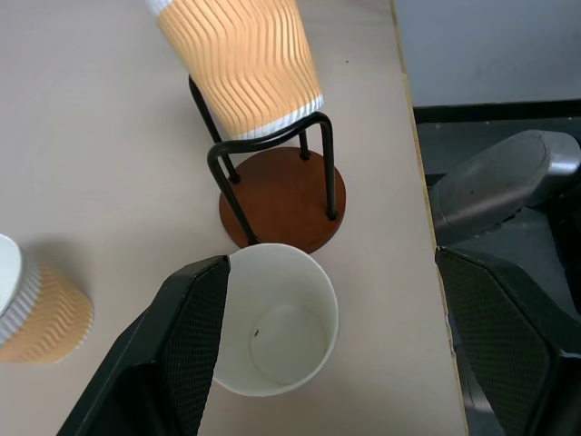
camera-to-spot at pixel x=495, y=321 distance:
3 in.
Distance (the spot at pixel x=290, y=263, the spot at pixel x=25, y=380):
9 in.
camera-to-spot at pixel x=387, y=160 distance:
12 in.
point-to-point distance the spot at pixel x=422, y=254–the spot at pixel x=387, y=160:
3 in.
